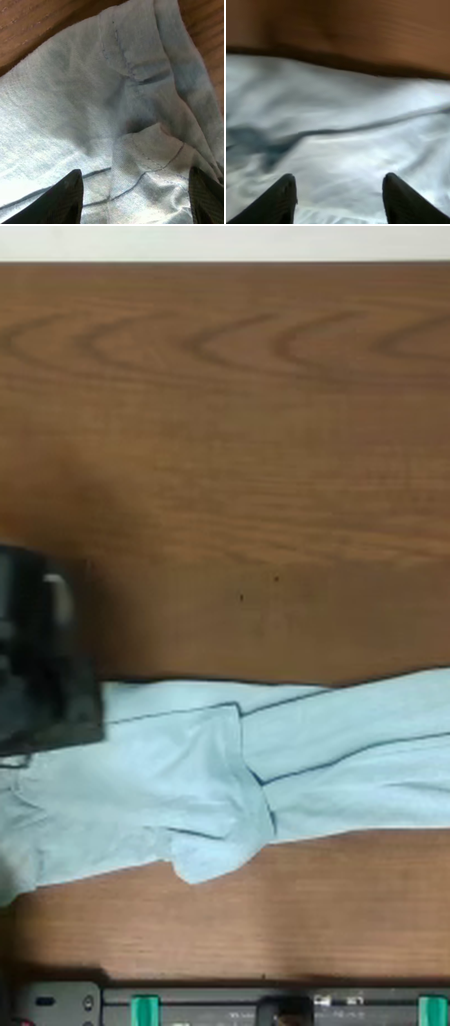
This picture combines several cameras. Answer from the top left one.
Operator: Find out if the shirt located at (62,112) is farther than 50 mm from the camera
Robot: yes
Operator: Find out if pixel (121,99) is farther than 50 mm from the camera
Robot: yes
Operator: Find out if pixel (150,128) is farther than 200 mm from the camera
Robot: no
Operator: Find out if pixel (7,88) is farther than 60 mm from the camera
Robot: yes
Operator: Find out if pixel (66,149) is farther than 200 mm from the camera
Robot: no
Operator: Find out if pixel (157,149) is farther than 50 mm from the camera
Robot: yes
